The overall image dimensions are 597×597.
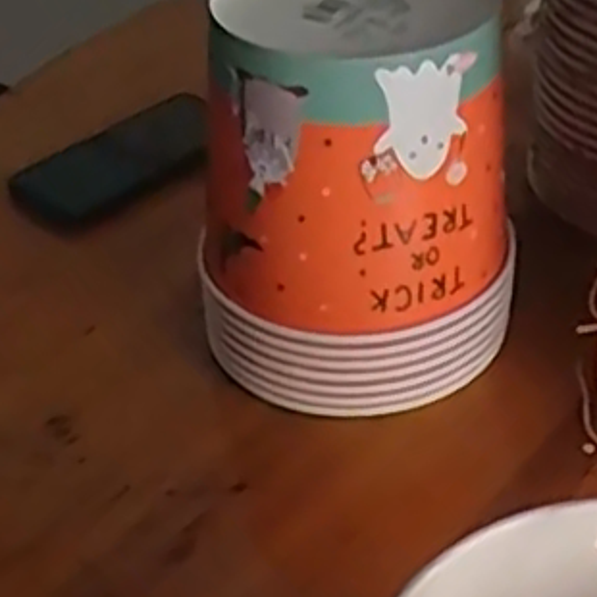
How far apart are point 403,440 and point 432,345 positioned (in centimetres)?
4.9

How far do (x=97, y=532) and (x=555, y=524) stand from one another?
0.816 ft

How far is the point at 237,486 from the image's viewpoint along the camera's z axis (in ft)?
1.735

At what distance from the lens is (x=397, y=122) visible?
1.558ft

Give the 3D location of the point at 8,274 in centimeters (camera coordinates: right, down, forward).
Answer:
(-17.9, -1.4, 69.2)

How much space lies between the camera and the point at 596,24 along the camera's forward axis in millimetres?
615

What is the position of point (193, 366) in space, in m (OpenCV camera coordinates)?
(-0.058, 0.038, 0.614)

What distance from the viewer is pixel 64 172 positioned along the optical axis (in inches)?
29.81

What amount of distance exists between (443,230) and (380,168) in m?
0.050

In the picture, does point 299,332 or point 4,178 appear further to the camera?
point 4,178

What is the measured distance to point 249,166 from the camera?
50.5cm

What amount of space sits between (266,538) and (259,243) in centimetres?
13.5

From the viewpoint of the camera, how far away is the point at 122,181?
74.0 centimetres

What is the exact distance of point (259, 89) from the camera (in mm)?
487

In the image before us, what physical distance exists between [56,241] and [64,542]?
0.268 metres

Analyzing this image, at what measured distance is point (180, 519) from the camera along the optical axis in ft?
1.685

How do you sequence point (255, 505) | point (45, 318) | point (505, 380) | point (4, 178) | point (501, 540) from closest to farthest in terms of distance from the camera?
point (501, 540) → point (255, 505) → point (505, 380) → point (45, 318) → point (4, 178)

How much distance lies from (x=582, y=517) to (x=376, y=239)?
0.201 meters

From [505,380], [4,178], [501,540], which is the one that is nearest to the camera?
[501,540]

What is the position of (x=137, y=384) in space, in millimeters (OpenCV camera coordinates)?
(-87, 46, 602)

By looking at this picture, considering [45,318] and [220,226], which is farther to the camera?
[45,318]

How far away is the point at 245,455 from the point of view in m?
0.542

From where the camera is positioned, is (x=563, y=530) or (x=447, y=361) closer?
(x=563, y=530)
